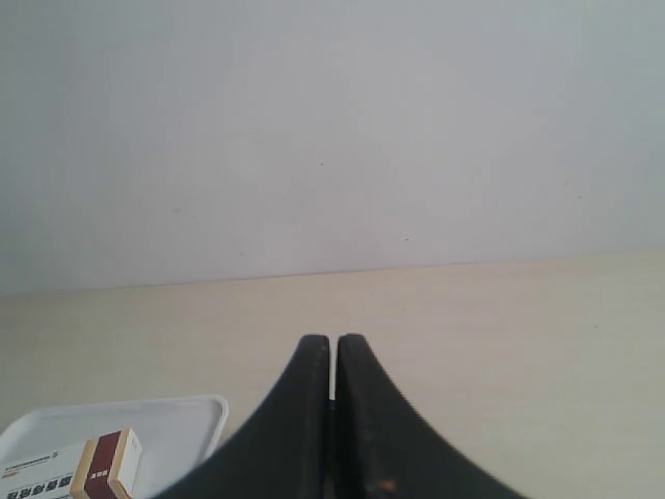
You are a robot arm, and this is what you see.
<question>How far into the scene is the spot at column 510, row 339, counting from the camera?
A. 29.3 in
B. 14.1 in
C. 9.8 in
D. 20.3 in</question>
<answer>D</answer>
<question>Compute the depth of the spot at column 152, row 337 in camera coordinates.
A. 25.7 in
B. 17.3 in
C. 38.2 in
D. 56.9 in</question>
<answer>A</answer>
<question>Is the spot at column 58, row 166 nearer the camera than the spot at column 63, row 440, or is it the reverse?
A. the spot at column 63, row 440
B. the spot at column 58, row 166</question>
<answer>A</answer>
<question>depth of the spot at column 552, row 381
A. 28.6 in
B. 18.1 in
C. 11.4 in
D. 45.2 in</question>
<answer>B</answer>
